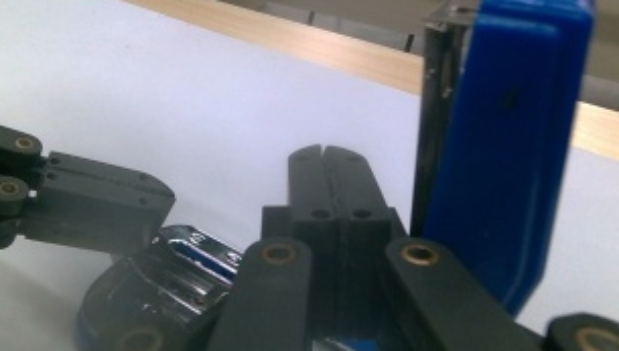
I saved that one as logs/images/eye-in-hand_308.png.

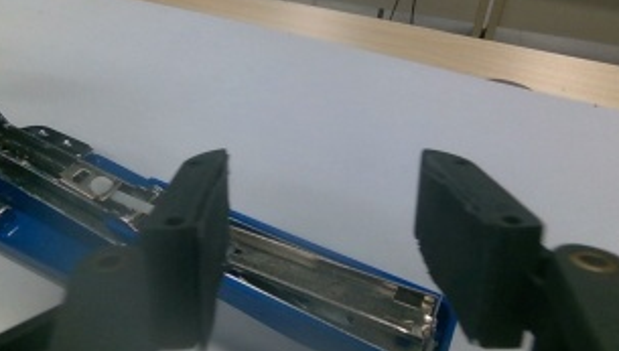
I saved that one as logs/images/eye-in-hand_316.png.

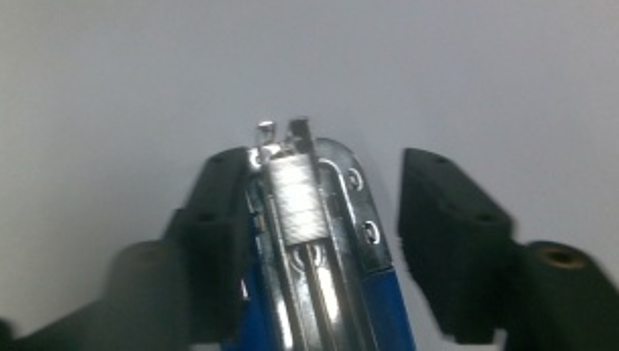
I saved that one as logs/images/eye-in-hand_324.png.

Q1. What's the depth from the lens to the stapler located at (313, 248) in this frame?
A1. 115 mm.

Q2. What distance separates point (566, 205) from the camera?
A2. 164 mm.

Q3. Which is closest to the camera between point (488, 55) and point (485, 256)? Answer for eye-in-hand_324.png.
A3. Point (485, 256).

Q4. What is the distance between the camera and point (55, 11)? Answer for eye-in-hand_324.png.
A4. 171 mm.

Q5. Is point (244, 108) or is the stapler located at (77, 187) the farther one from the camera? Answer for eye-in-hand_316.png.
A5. Point (244, 108).

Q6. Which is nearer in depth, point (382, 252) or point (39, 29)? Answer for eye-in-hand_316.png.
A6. Point (382, 252).

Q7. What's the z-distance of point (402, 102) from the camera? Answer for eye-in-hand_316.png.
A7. 254 mm.

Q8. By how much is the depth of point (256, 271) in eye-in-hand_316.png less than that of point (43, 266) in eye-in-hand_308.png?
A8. 43 mm.

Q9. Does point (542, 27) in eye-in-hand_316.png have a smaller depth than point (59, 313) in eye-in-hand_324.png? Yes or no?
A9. No.

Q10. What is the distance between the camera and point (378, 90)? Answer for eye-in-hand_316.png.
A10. 263 mm.

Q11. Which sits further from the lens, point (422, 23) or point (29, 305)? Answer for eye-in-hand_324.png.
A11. Point (422, 23).

